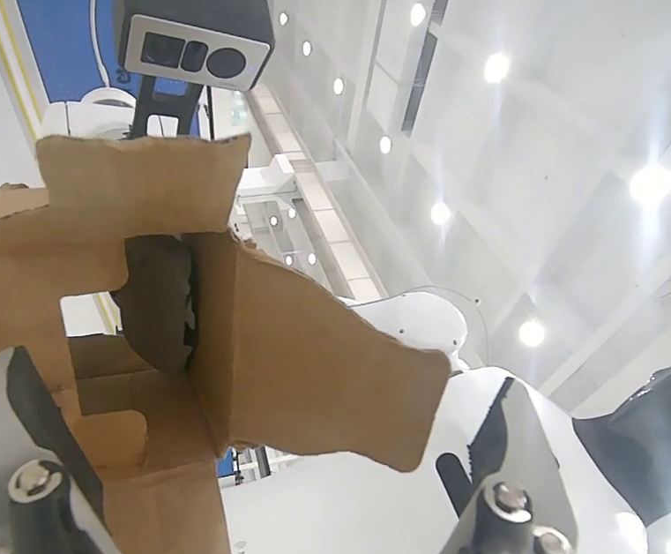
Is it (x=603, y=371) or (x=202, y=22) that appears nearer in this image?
(x=202, y=22)

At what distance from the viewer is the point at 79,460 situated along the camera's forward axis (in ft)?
0.27

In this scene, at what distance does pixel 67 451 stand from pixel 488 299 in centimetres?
546.9

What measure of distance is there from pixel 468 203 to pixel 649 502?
16.605 ft

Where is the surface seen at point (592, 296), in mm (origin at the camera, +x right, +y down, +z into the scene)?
(2452, 199, 4333)

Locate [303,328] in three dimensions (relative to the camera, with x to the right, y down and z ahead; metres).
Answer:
(-0.008, 0.014, 0.112)

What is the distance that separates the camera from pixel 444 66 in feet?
17.61

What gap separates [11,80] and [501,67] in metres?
4.33

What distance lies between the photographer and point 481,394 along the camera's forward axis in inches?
17.90

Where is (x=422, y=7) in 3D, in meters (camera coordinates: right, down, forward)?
(0.965, -3.012, 5.419)

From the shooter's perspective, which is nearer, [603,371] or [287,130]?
[603,371]

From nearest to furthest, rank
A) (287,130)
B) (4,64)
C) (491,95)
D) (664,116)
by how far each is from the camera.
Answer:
(4,64) < (664,116) < (491,95) < (287,130)

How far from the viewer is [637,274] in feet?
13.16

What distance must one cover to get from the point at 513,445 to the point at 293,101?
8089 mm

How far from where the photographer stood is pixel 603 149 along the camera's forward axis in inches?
161.64

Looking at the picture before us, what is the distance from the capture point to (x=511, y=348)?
5.01m

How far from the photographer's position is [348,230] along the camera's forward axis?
6.64 metres

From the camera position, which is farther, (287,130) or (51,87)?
(287,130)

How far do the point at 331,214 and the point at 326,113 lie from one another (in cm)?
161.9

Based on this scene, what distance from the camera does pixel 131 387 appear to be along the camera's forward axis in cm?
15.9

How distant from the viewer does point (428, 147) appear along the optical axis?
5.71 metres

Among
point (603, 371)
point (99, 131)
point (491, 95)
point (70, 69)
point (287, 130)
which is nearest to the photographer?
point (99, 131)

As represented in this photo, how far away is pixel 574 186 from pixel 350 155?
3.31m
